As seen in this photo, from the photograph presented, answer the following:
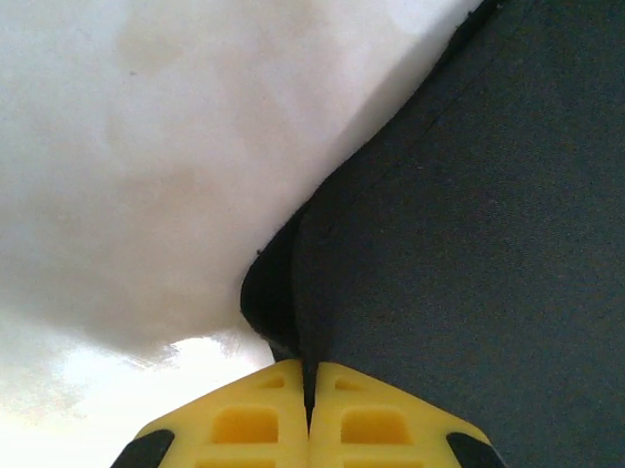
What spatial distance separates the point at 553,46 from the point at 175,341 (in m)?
0.108

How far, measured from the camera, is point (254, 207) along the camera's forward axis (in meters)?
0.088

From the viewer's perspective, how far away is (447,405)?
141 mm

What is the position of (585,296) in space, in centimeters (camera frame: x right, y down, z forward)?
(9.0, 2.1, 14.4)

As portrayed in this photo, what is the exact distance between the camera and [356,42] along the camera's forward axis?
0.081 m

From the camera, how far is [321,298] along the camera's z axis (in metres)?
0.102

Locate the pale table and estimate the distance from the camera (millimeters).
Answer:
(124, 121), 71 millimeters

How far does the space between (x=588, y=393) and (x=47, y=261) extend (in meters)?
0.194

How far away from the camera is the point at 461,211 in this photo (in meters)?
0.108

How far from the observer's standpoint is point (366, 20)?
0.080m

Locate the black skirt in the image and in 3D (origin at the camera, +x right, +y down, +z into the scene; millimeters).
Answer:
[492, 232], at (47, 0, 115)

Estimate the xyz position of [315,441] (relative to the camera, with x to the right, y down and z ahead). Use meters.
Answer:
(0.000, 0.029, 0.062)

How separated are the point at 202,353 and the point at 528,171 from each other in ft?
0.302

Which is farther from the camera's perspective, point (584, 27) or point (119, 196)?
point (584, 27)

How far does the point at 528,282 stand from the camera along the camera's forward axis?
130mm

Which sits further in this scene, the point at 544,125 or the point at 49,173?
the point at 544,125

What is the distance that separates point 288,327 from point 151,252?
1.42 inches

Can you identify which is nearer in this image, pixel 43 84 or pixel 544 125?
pixel 43 84

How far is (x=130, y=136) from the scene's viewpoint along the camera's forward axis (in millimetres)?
73
